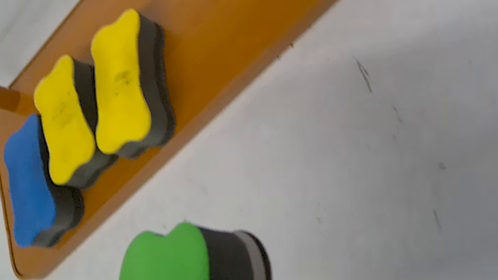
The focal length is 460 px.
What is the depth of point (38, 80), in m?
0.335
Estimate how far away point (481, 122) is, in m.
0.163
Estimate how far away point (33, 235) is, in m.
0.255
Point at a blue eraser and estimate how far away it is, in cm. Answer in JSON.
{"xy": [45, 204], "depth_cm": 25.6}
